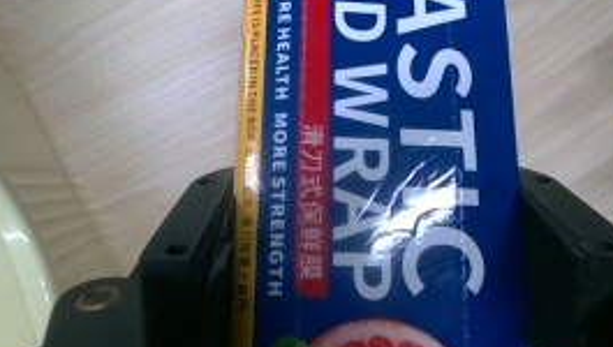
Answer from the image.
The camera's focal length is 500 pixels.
what is distance of point (357, 116) to the camera
Answer in centimetres.
9.4cm
Any idea how far point (248, 343) is from point (343, 264)? Answer in centimetres.
2.0cm
Which object, point (574, 102) or point (248, 343), has more distance to the camera?
point (574, 102)
how far between point (357, 116) and point (142, 133)
Answer in centimetres.
25.3cm
Find the distance between point (343, 264) and the camera. Answer in centimetres.
8.7cm
how far is it point (431, 174) to point (574, 102)
Answer in centimetres.
33.8cm
camera to point (142, 133) longer than camera to point (431, 174)?
yes
How much distance separates the camera from point (510, 315)? Answer in centimetres.
8.6cm
